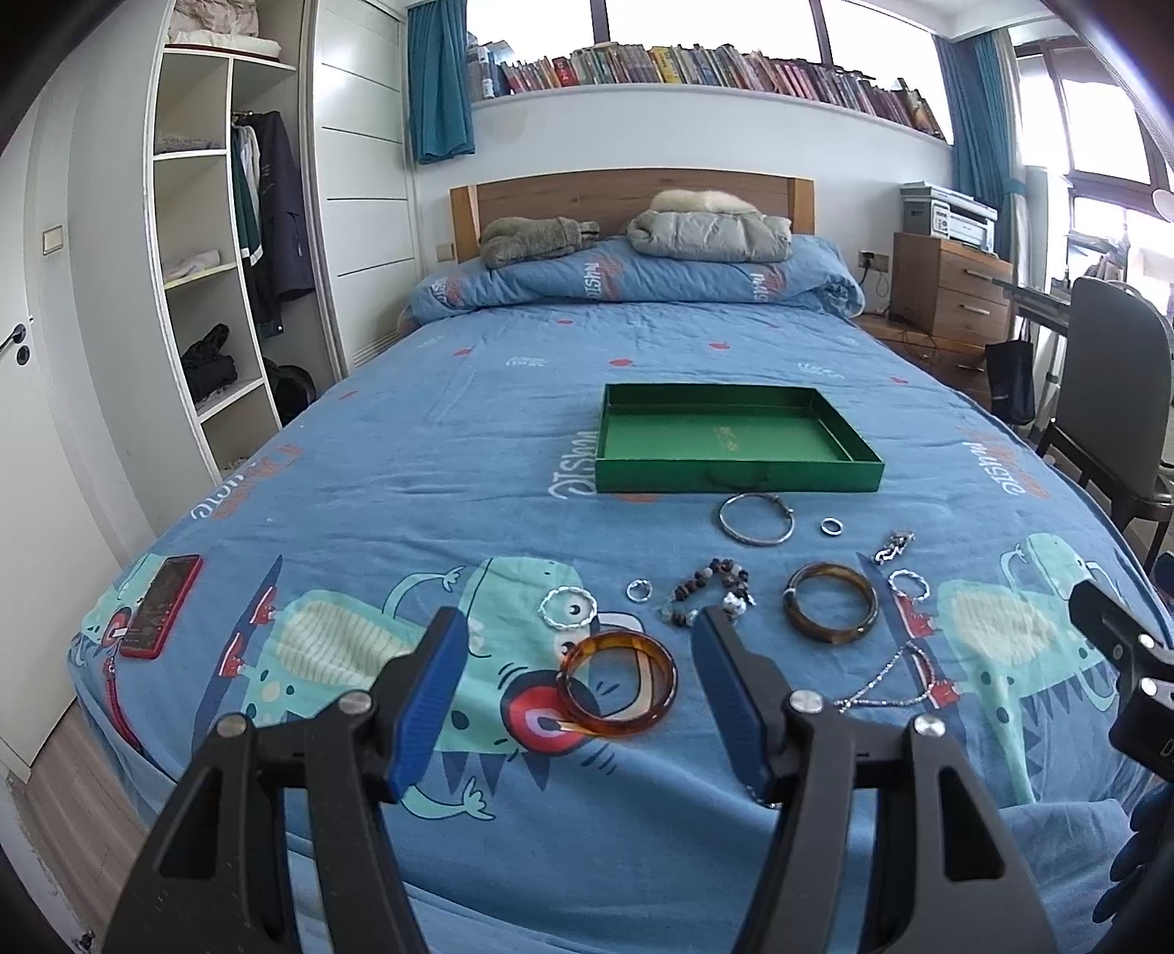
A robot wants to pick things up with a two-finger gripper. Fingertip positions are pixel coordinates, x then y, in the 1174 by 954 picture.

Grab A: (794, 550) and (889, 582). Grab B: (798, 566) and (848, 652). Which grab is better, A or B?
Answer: B

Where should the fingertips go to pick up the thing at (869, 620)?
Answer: [[781, 582], [883, 626]]

